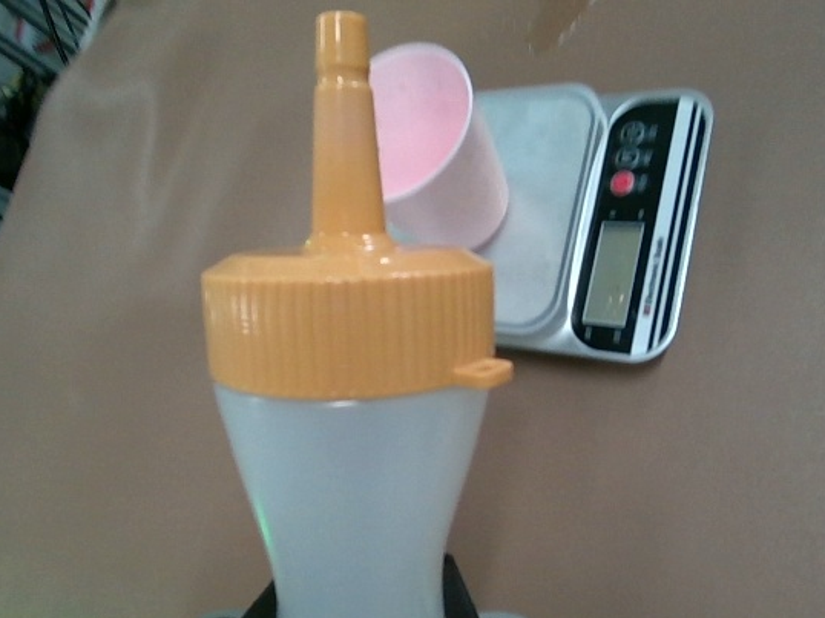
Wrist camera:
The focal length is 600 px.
Input: If the photo were flipped upside down, which of the bottle near (x=354, y=368) or the pink cup would end up nearer the top edge?
[A] the bottle
[B] the pink cup
Output: A
Input: In a camera coordinate system whose z axis points into the scene, would the pink cup sit at a lower z than the bottle near (x=354, y=368)?
[A] yes
[B] no
Output: B
Input: If y grows downward from the top of the photo, does the pink cup have a bigger y than the bottle near (x=354, y=368)?
[A] no
[B] yes
Output: A
Input: If both were identical tools, which would look smaller to this wrist camera, the pink cup or the bottle near (x=354, y=368)?
[A] the pink cup
[B] the bottle
Output: A
